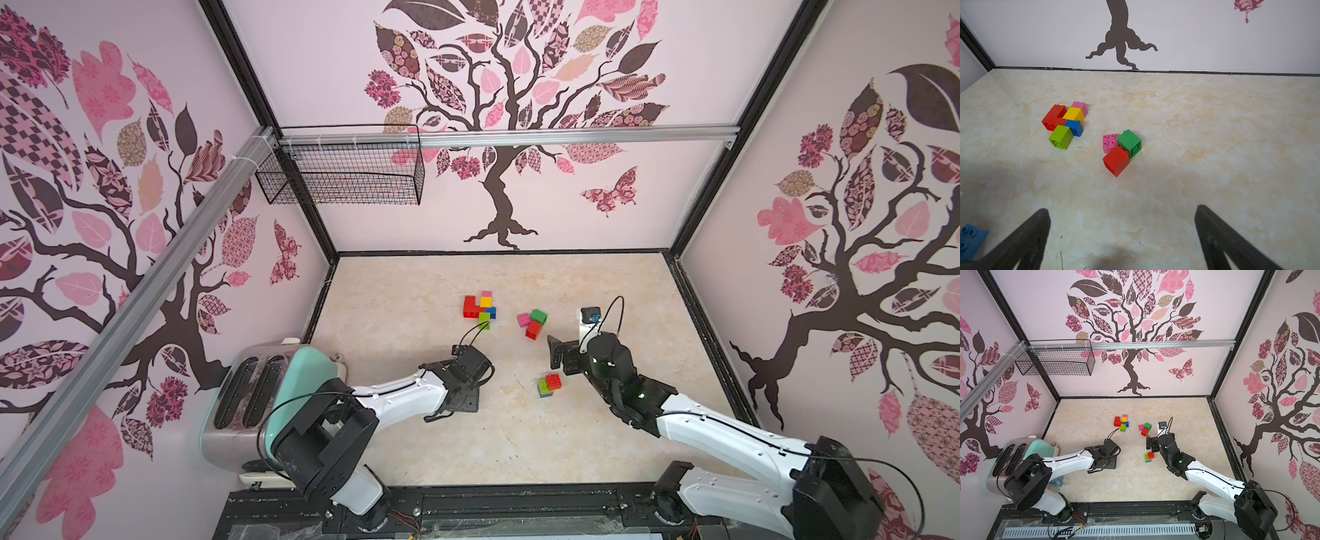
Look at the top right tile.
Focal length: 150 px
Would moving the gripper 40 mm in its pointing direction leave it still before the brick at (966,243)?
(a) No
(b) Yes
(b) Yes

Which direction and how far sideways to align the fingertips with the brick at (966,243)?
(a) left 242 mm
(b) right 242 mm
(a) left 242 mm

